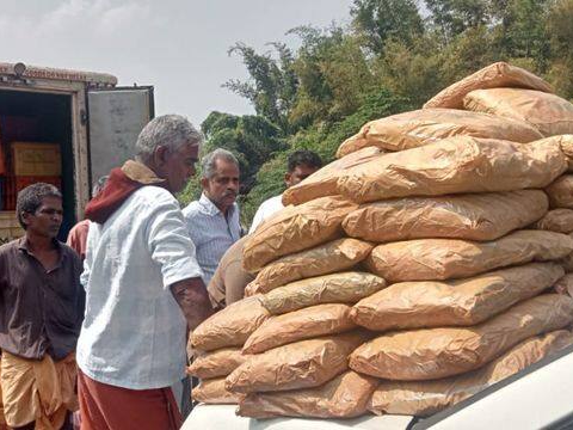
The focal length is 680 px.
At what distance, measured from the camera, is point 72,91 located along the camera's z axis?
7.47 m

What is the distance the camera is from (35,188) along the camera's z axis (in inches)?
143

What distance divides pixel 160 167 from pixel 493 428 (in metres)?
1.62

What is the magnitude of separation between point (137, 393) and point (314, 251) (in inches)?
36.4

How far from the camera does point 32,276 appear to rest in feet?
11.5

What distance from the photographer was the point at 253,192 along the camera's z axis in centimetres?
2071

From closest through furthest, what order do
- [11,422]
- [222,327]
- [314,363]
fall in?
[314,363]
[222,327]
[11,422]

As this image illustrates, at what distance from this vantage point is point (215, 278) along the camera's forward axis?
3.22 metres

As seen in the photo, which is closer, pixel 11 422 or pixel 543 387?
pixel 543 387

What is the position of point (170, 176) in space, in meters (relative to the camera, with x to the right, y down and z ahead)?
(-0.44, -0.15, 2.54)

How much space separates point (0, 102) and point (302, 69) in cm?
2042

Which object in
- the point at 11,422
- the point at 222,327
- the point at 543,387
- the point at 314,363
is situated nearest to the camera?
the point at 543,387

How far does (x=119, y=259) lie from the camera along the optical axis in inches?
96.2

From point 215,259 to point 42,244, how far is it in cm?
111

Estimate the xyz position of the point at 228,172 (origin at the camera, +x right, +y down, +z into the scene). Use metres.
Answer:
(-0.37, -0.27, 4.35)

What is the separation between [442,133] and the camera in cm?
212

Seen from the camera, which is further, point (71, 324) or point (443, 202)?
point (71, 324)

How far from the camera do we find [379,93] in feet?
69.0

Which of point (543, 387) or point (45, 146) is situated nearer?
point (543, 387)

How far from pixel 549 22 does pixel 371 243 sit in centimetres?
2175

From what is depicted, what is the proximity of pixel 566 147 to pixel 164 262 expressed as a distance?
1347 mm

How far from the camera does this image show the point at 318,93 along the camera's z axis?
91.0 ft

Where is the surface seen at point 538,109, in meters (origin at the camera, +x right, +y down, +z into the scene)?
(0.91, -0.38, 2.48)
